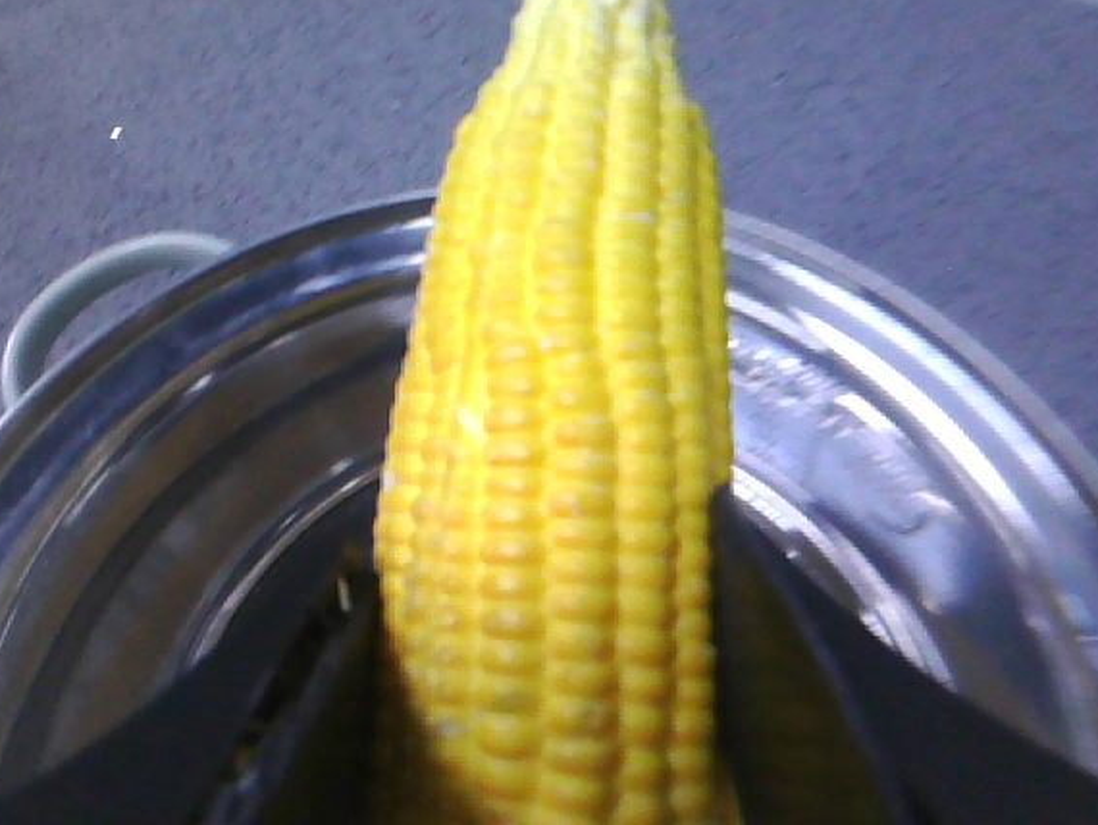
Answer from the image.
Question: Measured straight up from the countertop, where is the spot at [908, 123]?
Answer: It's 0 mm up.

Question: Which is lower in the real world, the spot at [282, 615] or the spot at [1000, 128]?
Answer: The spot at [1000, 128] is lower.

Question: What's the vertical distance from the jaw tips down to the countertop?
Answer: I'd estimate 189 mm.

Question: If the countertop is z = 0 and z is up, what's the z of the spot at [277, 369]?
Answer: It's 110 mm up.

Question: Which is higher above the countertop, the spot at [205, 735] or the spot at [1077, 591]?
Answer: It's the spot at [205, 735].

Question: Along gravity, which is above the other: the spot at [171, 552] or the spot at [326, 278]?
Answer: It's the spot at [326, 278].

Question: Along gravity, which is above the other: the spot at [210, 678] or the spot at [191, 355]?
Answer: The spot at [210, 678] is higher.

